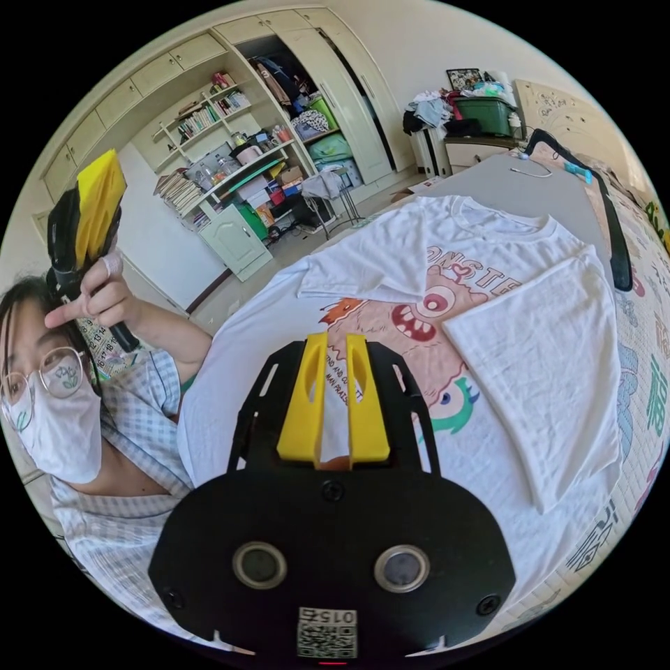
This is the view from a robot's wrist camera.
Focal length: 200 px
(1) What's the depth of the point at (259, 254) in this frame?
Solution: Depth: 2074mm.
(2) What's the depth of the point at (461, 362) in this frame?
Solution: Depth: 183mm.
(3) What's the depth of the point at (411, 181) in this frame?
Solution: Depth: 2013mm.
